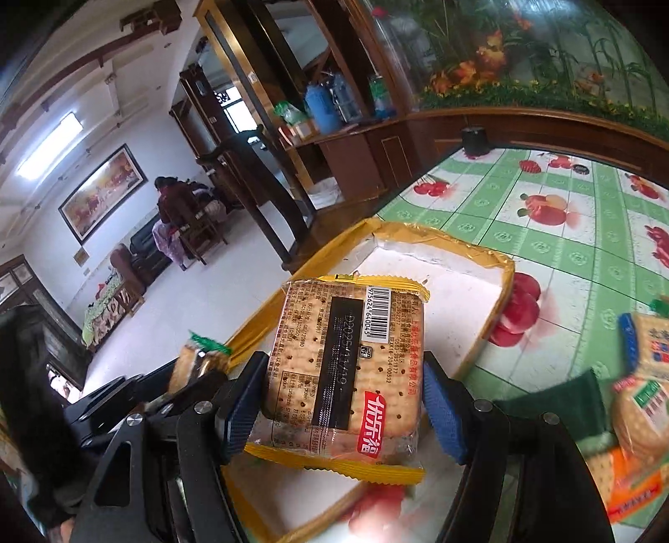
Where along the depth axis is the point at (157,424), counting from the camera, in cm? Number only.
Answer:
6.2
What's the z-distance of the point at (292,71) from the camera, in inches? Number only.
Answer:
59.4
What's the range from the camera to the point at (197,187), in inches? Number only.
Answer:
115.8
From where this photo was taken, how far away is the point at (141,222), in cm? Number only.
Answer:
346.4
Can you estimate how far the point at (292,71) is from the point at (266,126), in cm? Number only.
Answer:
54.3
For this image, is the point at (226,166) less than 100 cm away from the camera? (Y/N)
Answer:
Y
